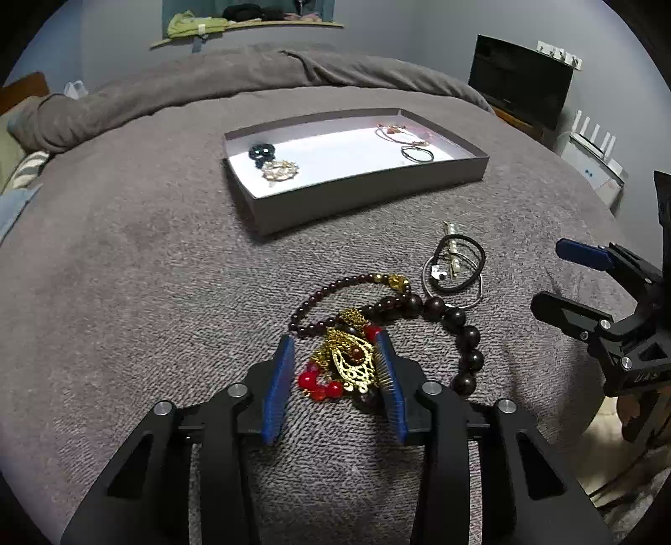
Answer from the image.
Prompt: Distance of the spot at pixel x=521, y=114 relative to the spot at pixel x=407, y=136 (cm)?
Response: The distance is about 139.9 centimeters.

Prompt: I'd like the distance from the camera to the spot at pixel x=521, y=114. Report lengths in cm.
Response: Roughly 99.7 centimeters from the viewpoint.

Prompt: Distance from camera: which is greater, the spot at pixel x=436, y=228 or the spot at pixel x=300, y=292?
Response: The spot at pixel x=436, y=228, I'd say.

